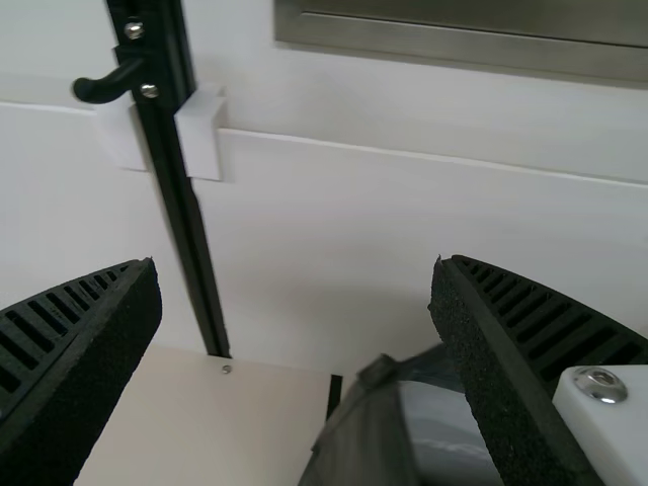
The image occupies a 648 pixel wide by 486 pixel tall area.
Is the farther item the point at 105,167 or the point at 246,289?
the point at 246,289

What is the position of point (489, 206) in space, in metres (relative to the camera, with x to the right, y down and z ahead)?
(0.143, -0.032, 0.344)

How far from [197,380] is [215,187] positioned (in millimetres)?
353

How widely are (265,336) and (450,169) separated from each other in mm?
354

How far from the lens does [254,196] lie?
1.217 feet

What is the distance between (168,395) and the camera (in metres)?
0.57

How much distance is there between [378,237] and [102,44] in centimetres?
35.5

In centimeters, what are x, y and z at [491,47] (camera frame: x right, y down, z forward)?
(16.6, -19.4, 39.2)

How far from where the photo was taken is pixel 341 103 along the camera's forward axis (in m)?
0.46

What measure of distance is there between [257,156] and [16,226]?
1.067 ft

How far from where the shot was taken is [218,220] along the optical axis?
398 millimetres

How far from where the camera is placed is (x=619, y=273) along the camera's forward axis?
380 millimetres

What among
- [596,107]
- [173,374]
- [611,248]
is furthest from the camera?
[173,374]

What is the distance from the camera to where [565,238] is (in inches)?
14.10

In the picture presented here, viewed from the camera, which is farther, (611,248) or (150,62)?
(611,248)

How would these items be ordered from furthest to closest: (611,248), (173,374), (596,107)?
(173,374)
(596,107)
(611,248)

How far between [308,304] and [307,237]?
0.12 meters

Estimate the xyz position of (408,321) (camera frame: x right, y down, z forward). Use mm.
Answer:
(102, 96, 483)

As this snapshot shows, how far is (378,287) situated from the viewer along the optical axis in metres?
0.44

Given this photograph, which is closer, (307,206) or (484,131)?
(307,206)

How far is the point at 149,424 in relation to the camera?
0.55 metres

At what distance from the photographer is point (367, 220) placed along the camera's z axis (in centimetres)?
37.5

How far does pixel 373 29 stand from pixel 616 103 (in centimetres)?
27.0
